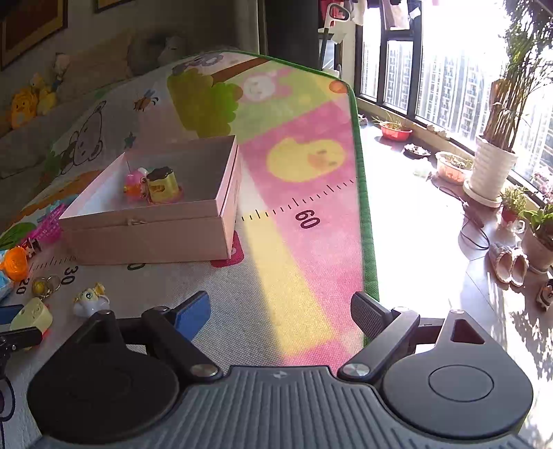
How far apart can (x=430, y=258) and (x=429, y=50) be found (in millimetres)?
2231

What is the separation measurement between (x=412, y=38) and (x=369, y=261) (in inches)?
114.22

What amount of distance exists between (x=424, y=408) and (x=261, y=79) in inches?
23.21

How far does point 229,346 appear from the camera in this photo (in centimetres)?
18.2

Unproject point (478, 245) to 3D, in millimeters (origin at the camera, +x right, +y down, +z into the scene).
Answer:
(1052, 66, 1065)

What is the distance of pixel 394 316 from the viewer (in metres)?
0.088

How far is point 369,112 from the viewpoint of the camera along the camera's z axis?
2.908 m

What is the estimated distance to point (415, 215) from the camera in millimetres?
1283

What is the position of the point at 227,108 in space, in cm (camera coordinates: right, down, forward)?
(-11.0, -25.9, 48.7)

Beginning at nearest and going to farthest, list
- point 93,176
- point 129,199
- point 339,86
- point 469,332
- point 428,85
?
1. point 469,332
2. point 129,199
3. point 339,86
4. point 93,176
5. point 428,85

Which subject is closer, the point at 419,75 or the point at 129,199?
the point at 129,199

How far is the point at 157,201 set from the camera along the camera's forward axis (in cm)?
34.0

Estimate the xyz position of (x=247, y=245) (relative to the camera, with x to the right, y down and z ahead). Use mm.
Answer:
(-35, 13, 275)

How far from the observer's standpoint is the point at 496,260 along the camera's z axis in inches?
35.13

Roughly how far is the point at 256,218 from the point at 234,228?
0.099 feet

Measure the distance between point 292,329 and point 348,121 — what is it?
0.365 metres

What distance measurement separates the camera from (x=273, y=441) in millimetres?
35

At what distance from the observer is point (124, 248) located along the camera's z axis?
0.777 feet

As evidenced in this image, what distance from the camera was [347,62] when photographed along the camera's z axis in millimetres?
3120

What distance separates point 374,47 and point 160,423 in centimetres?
379.1

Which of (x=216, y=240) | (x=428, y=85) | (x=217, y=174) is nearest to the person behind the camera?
(x=216, y=240)

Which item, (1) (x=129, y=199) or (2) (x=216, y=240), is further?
(1) (x=129, y=199)

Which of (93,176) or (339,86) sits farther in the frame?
(93,176)
